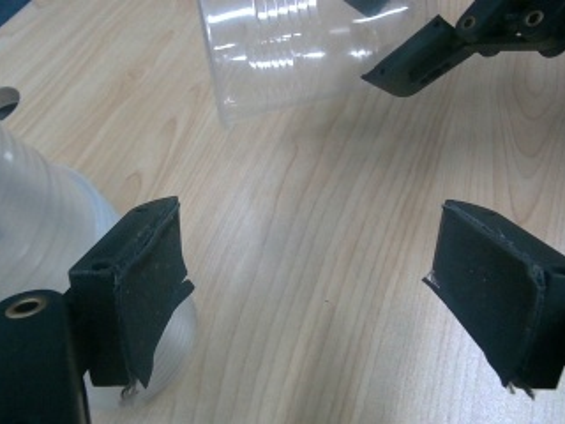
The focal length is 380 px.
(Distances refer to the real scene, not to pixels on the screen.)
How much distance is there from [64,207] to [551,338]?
0.118 meters

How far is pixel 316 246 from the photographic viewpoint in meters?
0.204

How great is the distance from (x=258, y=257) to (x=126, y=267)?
136 millimetres

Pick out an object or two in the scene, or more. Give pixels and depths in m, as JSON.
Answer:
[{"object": "single cup", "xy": [297, 53], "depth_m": 0.172}]

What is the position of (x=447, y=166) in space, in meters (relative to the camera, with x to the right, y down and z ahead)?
(0.094, -0.026, 0.220)

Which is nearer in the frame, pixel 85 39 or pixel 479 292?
pixel 479 292

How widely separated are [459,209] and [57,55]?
36.8 centimetres

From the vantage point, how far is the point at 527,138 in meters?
0.223

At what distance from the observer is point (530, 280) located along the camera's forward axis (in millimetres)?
71

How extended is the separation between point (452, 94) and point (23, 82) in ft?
1.116

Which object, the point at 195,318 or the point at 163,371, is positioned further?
the point at 195,318

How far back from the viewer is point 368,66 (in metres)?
0.176

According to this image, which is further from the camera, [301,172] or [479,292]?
[301,172]

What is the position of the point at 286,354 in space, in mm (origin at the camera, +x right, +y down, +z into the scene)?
(2, 66, 176)

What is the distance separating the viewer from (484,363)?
16.4cm

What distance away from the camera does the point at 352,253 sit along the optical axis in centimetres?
19.9

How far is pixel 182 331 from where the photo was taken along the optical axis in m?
0.173

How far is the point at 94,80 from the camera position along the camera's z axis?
0.306 metres
